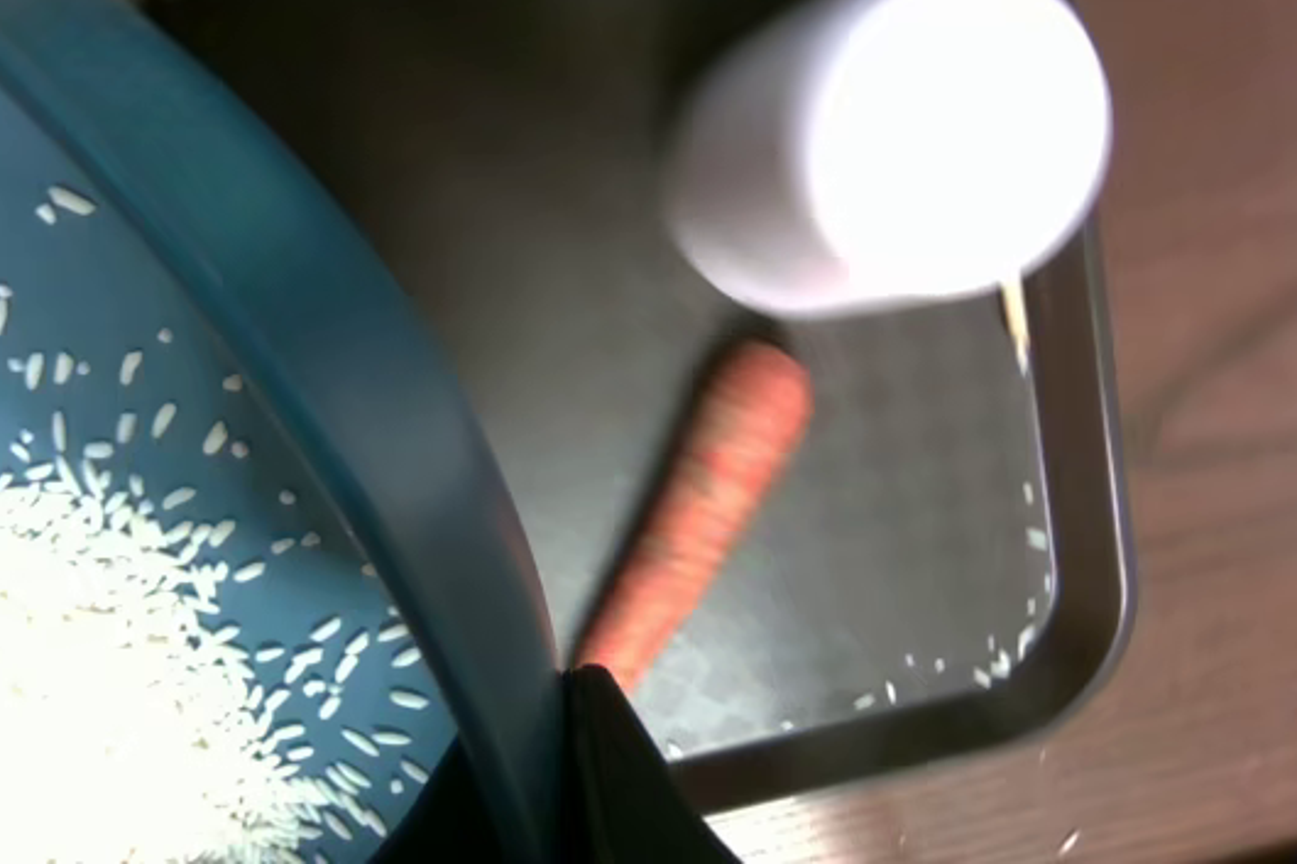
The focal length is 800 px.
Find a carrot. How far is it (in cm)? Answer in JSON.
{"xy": [757, 407], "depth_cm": 20.9}
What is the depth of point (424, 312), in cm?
22.5
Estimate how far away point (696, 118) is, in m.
0.203
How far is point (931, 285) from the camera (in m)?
0.147
